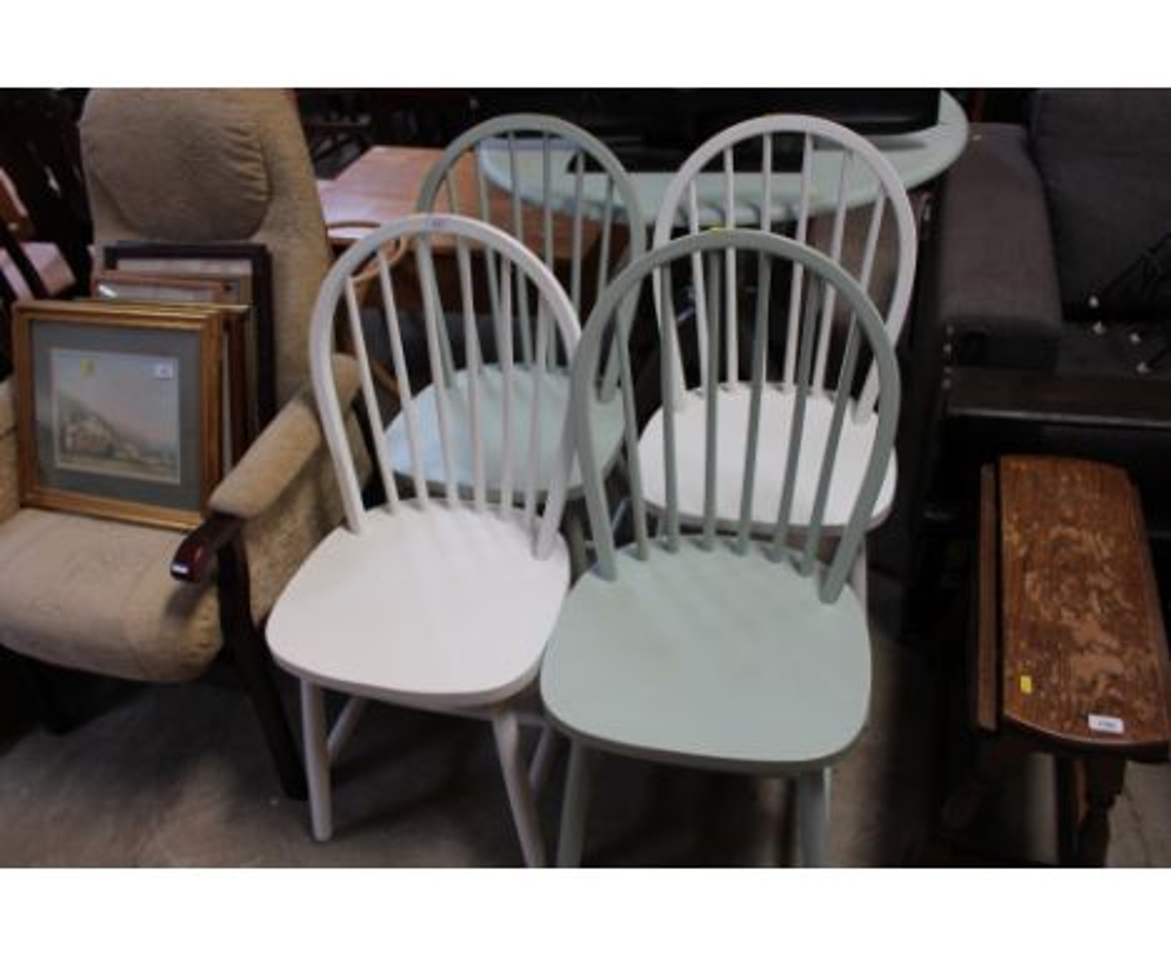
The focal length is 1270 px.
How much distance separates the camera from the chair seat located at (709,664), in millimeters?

1665

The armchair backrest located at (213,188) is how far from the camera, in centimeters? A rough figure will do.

206

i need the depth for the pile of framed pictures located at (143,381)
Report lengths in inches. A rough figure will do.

80

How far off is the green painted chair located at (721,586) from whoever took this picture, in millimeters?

1770

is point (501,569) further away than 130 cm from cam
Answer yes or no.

Yes

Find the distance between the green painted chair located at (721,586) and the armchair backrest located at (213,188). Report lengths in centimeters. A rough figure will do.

104

